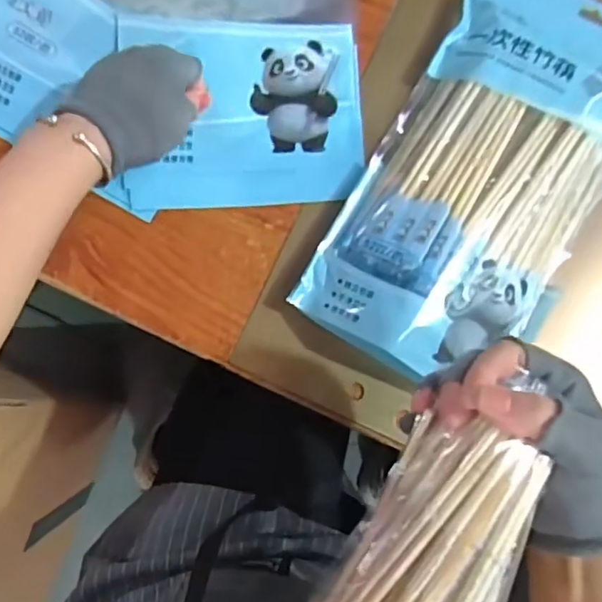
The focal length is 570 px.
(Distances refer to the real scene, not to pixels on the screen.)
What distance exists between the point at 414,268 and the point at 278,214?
0.123 meters

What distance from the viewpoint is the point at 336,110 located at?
1.627 ft

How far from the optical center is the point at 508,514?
0.277 metres

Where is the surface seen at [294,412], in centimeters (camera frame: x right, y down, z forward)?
(-0.7, 10.4, 51.3)

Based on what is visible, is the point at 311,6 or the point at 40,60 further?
the point at 311,6

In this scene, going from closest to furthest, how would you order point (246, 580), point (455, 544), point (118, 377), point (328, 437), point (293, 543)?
point (455, 544), point (246, 580), point (293, 543), point (328, 437), point (118, 377)

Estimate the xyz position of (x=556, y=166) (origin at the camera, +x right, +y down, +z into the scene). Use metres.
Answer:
(0.194, -0.101, 0.463)

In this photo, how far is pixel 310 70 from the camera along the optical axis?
1.630 feet

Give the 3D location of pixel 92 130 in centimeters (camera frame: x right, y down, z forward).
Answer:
(-13.6, -11.0, 37.0)

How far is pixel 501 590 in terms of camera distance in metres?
0.283

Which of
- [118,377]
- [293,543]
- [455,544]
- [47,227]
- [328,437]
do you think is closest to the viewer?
[455,544]

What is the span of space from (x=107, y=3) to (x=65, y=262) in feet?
0.716

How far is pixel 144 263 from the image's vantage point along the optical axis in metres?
0.467

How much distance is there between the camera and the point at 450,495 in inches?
11.05

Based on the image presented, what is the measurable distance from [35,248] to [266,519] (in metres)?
0.284

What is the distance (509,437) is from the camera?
0.280 meters

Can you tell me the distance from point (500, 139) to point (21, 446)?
530 millimetres

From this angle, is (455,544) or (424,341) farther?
(424,341)

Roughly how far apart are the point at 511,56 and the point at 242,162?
8.82 inches

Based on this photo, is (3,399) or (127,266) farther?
(3,399)

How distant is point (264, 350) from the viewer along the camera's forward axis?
462 millimetres

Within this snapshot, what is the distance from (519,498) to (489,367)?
66 millimetres

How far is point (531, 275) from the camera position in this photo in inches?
17.99
